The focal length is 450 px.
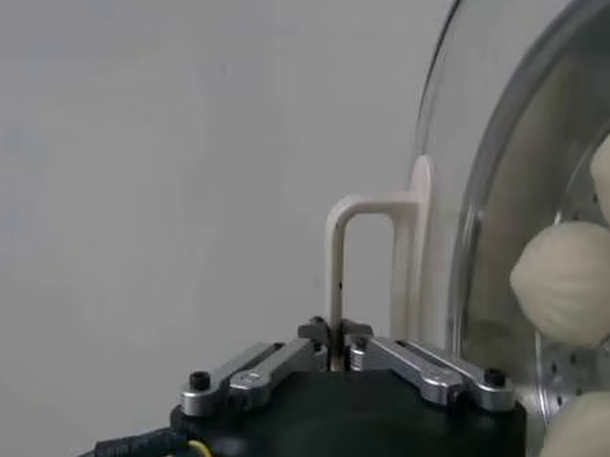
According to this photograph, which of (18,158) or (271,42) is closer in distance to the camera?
(271,42)

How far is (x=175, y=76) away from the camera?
50.2cm

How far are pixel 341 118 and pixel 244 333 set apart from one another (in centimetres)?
27.7

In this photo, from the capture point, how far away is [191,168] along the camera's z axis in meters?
0.514

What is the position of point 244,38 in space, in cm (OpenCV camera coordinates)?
(-6.7, -21.0, 48.9)

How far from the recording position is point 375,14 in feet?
1.567

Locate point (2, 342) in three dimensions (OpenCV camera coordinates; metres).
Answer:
(-0.383, 0.144, 0.561)

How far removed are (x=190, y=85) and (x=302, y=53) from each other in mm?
132

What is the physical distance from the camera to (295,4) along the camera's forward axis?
1.578ft

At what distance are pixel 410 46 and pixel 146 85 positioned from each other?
29.9 centimetres

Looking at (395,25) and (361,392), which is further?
(395,25)

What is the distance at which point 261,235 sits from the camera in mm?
518

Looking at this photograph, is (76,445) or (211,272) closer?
(211,272)

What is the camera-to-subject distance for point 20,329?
0.558m

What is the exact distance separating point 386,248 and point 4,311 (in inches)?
18.85

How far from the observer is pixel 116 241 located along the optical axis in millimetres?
534

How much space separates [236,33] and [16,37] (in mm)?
259

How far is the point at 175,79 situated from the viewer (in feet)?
1.649

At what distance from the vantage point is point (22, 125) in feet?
1.723

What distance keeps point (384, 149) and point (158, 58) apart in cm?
27.5

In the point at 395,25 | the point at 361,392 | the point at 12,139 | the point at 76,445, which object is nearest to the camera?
the point at 361,392

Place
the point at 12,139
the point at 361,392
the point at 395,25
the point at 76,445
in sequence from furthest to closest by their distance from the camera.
the point at 76,445
the point at 12,139
the point at 395,25
the point at 361,392

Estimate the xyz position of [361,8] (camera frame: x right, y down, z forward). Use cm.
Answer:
(6.2, -23.8, 47.8)
